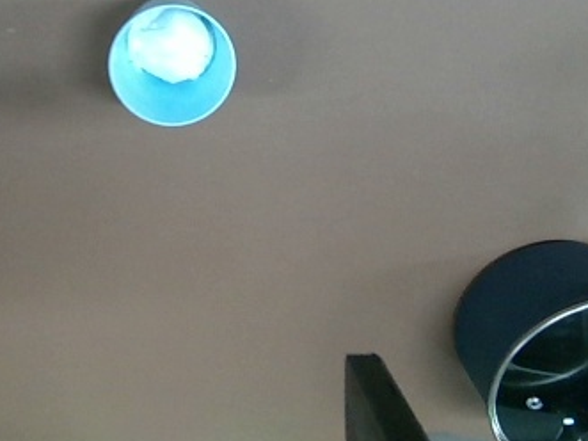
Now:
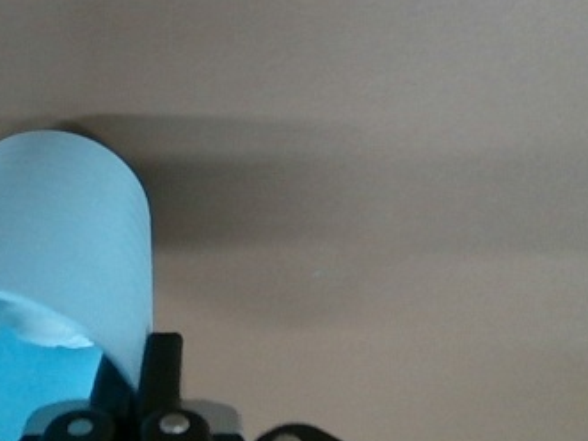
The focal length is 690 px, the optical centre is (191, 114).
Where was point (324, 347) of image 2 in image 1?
[281, 123]
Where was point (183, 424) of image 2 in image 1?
on the gripper
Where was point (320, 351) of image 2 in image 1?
[279, 125]
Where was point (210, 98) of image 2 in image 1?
out of view
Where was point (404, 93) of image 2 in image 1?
out of view
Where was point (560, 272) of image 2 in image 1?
[385, 77]
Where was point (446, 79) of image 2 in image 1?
out of view
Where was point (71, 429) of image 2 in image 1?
on the gripper
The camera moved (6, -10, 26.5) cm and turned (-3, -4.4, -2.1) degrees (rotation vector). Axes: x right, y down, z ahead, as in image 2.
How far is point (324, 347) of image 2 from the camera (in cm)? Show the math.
Match in image 1: (281, 123)
Lens distortion: small
With the camera's turn undone = (281, 123) rotated by (3, 4.4, 2.1) degrees = (336, 91)
Shift in y = 91 − 347 = -256 px
Pixels from centre = 91 − 114 = -23 px
Depth = (focal length × move down − pixels from centre × move ahead) / shift = (690 × (-10) − (-23) × 26.5) / (-256) = (-6900 − (-609.5)) / (-256) = -6290.5 / (-256) = 24.6 cm
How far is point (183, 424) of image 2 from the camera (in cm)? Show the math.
Match in image 1: it moves with the camera, so can't triangulate
Estimated depth ≈ 11.6 cm
